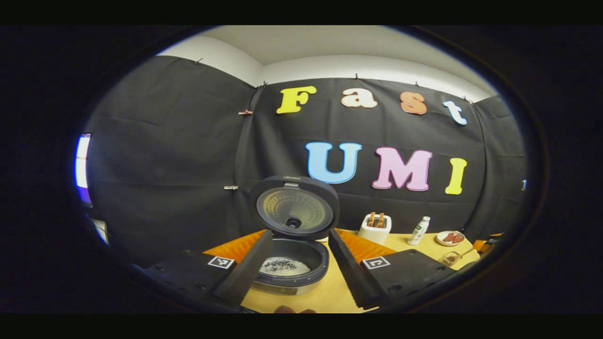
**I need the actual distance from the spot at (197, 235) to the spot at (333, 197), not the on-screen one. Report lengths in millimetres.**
Around 1008mm, point to point.

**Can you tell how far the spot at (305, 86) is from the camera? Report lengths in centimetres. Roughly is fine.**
About 97cm from the camera.

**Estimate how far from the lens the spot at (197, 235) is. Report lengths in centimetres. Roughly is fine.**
Somewhere near 76cm.

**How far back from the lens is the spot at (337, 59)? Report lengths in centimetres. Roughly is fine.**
90cm or so.

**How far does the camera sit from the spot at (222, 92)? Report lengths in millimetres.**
Depth: 866mm.

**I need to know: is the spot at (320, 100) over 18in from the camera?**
yes

